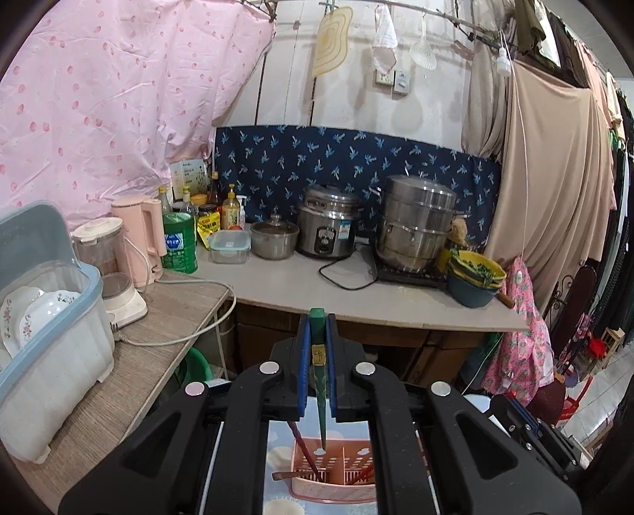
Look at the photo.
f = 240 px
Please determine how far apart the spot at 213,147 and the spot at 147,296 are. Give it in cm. 85.5 centimetres
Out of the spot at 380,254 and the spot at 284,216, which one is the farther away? the spot at 284,216
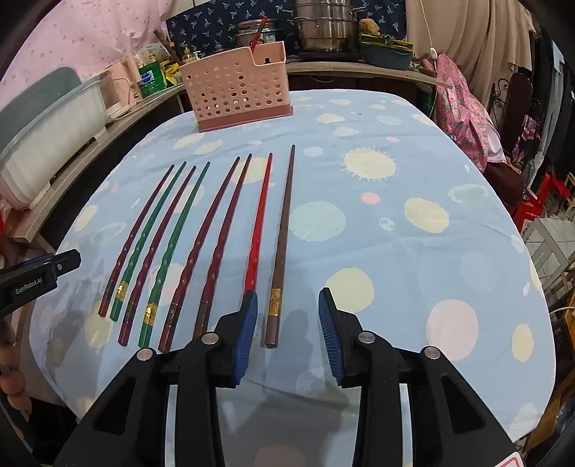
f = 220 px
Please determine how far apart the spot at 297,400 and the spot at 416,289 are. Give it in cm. 10.9 centimetres
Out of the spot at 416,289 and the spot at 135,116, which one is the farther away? the spot at 135,116
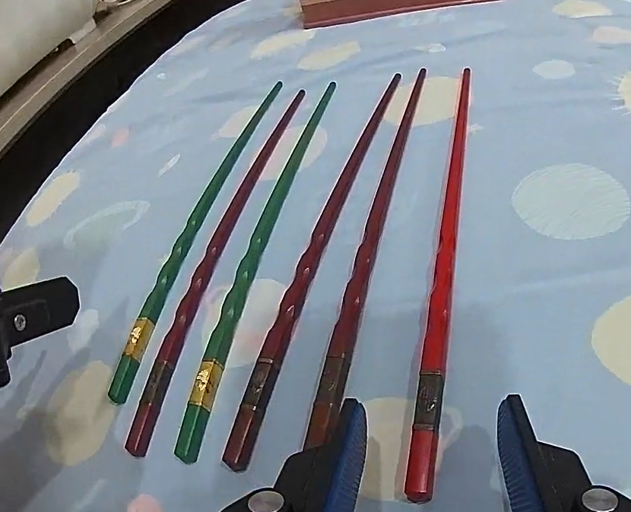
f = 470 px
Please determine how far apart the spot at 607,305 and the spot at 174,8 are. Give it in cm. 88.0 centimetres
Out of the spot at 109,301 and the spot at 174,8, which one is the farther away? the spot at 174,8
